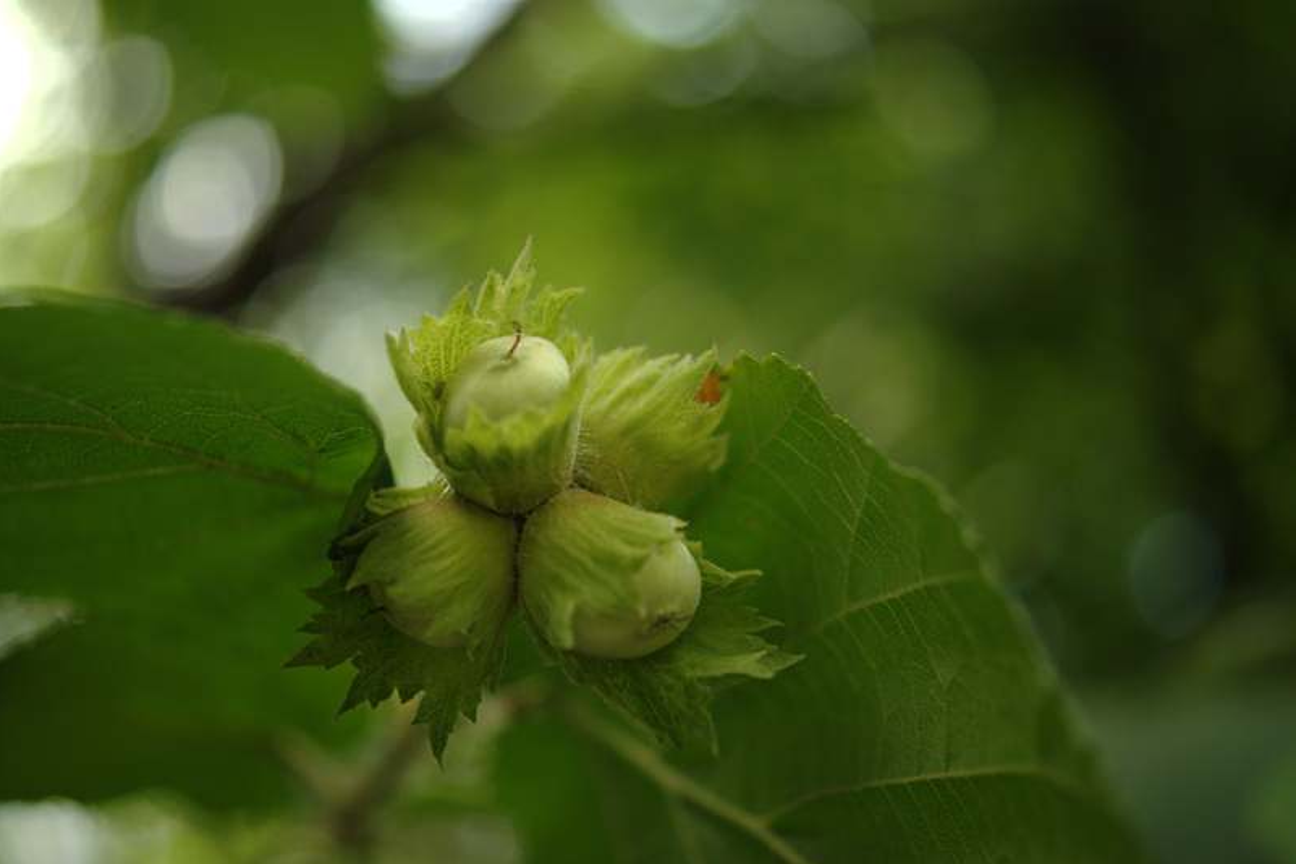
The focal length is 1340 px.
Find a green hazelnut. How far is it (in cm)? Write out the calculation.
Location: (605, 576)
Endpoints: (520, 542), (696, 610)
Size in the image = sqrt((696 - 520)^2 + (610 - 542)^2) = 189 px
True size ≈ 1.9 cm
Depth = focal length * true size / size in the image = 1340 * 1.9 / 189 = 13.5 cm
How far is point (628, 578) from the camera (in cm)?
13.2
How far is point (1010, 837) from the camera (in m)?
0.159
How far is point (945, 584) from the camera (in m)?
0.153
